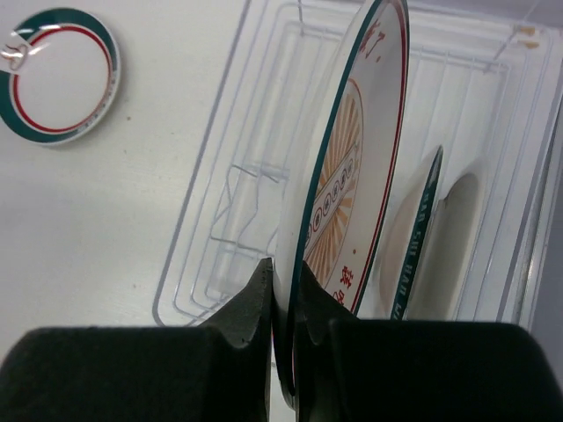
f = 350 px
Question: How far does the dish rack seen at <189, 220> sit from the sunburst plate seen at <347, 201>? Report lengths in millimeters.
Answer: 296

Question: How far does the spot at <449, 163> sit from the spot at <242, 92>? Report lengths in millimeters.
Answer: 272

Question: How far does the spot at <232, 277> sit from the spot at <493, 23>? Report lengths in millimeters.
Answer: 441

Question: How far does the spot at <455, 131> sit from the spot at <183, 130>? Report lengths in millimeters.
Answer: 341

Question: The dish rack seen at <189, 220> vs the sunburst plate seen at <347, 201>, which is nearer the lens?
Answer: sunburst plate

Question: I want to know how far the spot at <449, 163> is from the camera. Report lengths in millimeters.
Answer: 405

Question: Range to the spot at <232, 277>? Report lengths in millimeters.
Answer: 433

